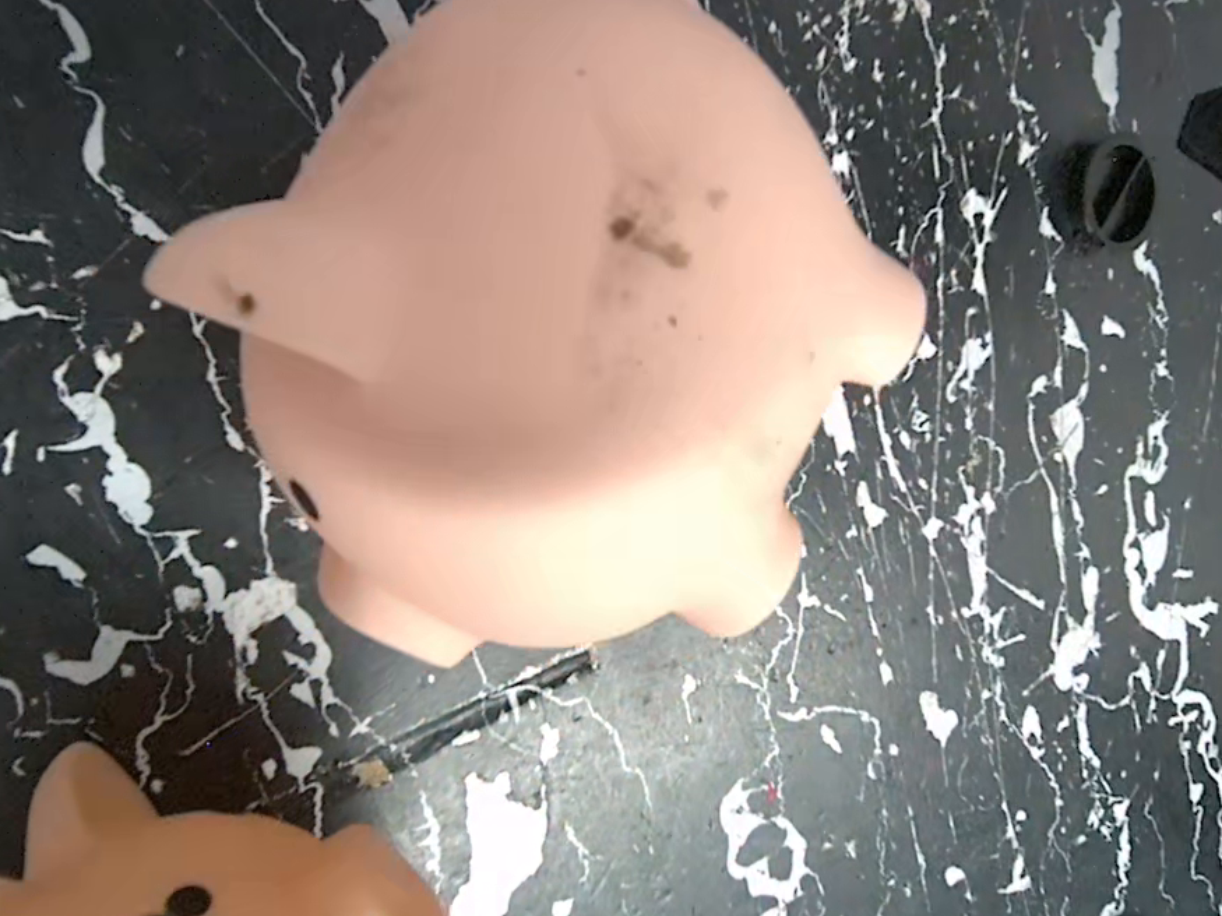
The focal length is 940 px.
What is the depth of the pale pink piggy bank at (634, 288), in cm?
13.6
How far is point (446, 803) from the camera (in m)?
0.235
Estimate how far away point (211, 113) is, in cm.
19.6
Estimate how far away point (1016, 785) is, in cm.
31.7
